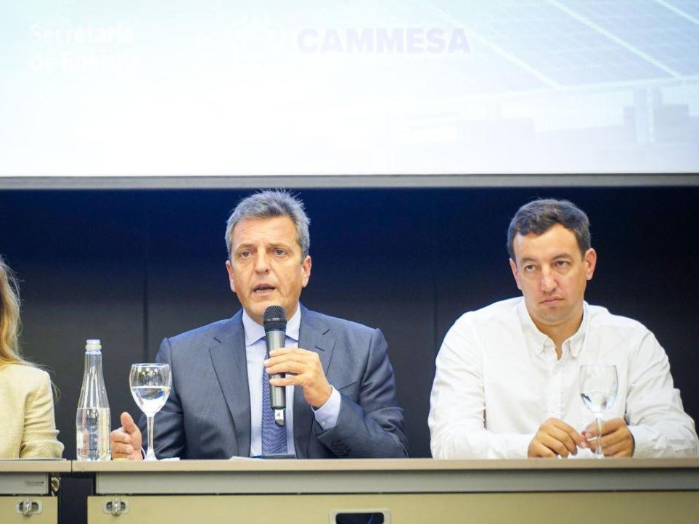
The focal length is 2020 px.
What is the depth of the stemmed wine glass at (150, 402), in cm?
377.5
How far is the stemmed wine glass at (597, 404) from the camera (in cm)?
370.2
